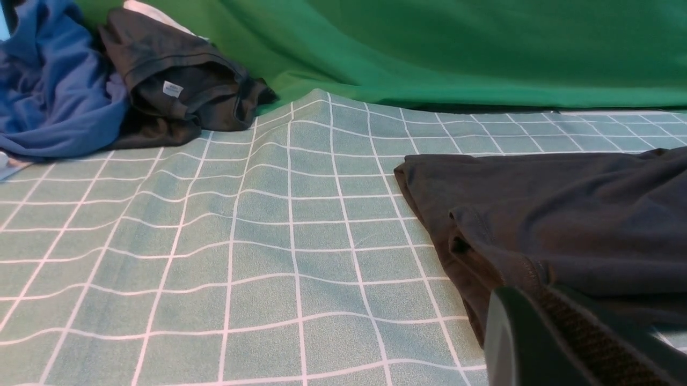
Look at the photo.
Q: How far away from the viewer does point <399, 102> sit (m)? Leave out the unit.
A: 0.63
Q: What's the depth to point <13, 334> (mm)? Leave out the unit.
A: 302
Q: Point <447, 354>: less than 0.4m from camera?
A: Yes.
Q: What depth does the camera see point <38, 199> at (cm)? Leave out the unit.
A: 43
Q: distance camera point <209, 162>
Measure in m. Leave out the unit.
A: 0.50
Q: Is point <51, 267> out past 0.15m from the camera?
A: Yes.
